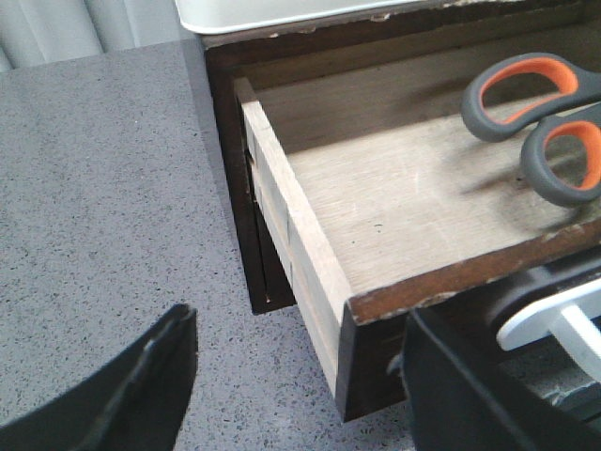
For the scissors at (546,113) versus the drawer at (394,188) in the camera frame, the vertical direction is up.
compared to the drawer at (394,188), the scissors at (546,113) is more to the right in this shot.
